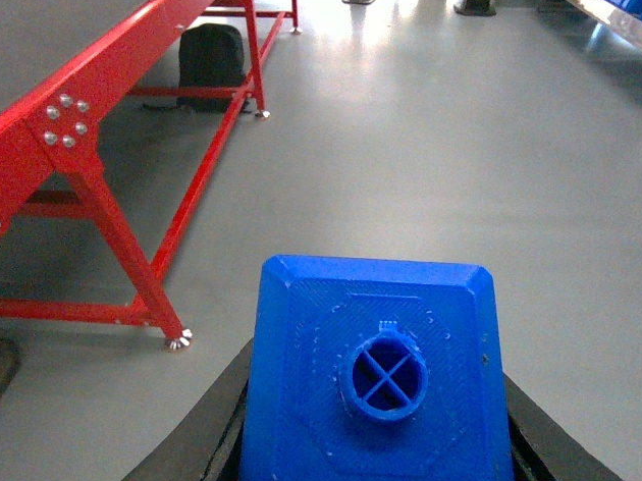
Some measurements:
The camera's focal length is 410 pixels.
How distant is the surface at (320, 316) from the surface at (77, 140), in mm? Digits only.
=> 774
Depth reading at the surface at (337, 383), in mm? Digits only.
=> 64
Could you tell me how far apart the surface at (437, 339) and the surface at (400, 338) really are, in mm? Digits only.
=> 7
